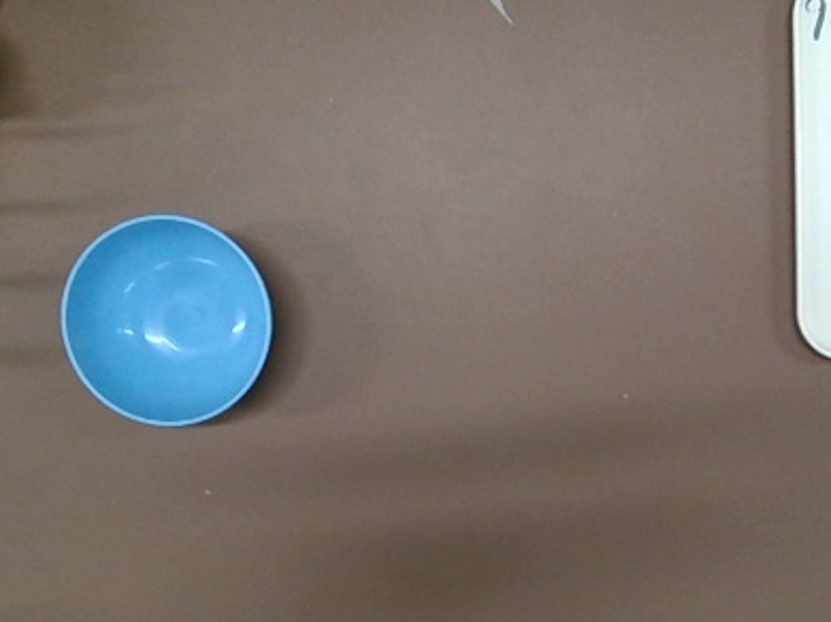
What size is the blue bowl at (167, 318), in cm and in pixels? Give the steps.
True span ≈ 13.0 cm
Edge pixels: (62, 320), (271, 320)
Apparent span = 271 − 62 = 209 px
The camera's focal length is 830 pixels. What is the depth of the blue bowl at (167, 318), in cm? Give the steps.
Distance from the camera = focal length × true span ÷ apparent span = 830 × 13.0 ÷ 209 = 51.6 cm
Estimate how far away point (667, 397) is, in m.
0.57
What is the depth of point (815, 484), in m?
0.58
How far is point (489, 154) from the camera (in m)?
0.56
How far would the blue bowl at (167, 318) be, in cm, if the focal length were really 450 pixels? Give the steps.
Distance from the camera = focal length × true span ÷ apparent span = 450 × 13.0 ÷ 209 = 28.0 cm
